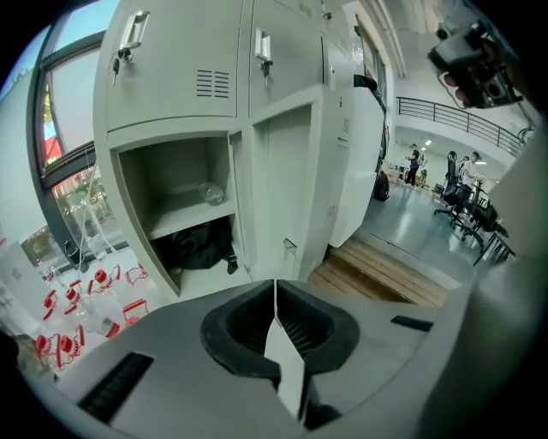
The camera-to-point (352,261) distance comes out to 88.6 cm.
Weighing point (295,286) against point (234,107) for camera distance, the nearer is point (295,286).
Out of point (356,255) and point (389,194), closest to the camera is point (356,255).
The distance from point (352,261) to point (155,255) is 113.0 cm.
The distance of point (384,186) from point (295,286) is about 240.0 cm.
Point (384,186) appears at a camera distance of 165.8 cm.
